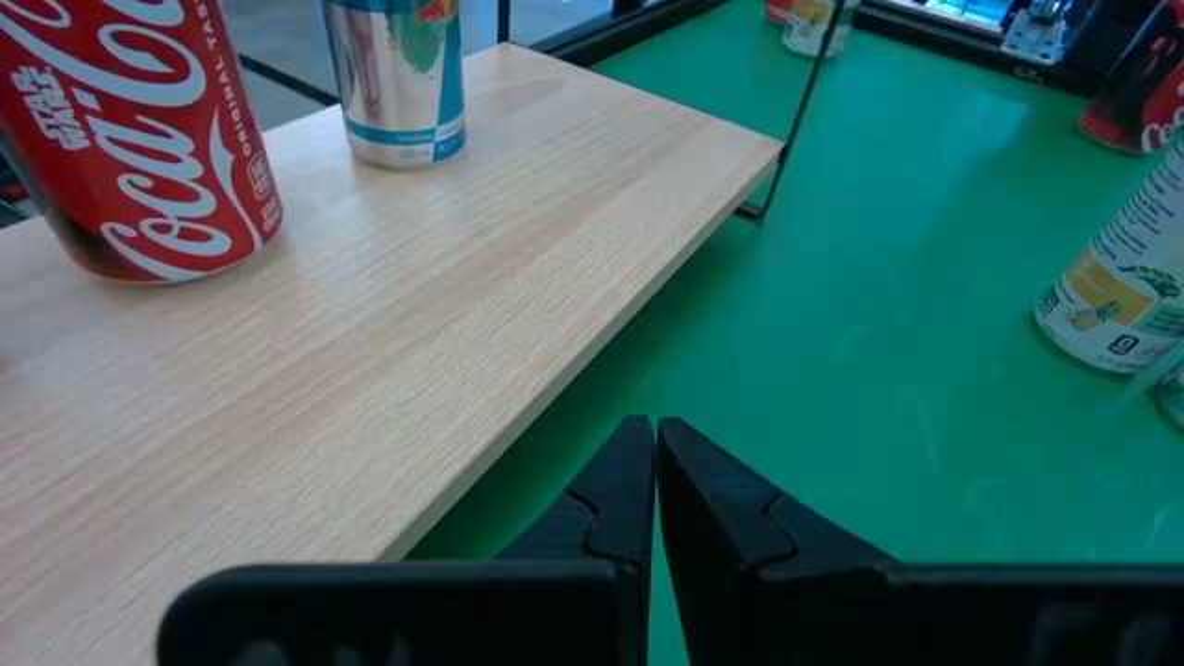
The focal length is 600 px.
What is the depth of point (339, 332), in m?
0.194
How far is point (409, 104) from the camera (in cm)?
25.6
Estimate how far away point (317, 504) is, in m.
0.151
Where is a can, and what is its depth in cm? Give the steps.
Location: (393, 36)
Edge pixels: (339, 85), (461, 79)
Size in the image = √((461 - 339)² + (85 - 79)²) = 122 px
Real size ≈ 5.1 cm
Depth = focal length × real size / size in the image = 600 × 5.1 / 122 = 25.1 cm
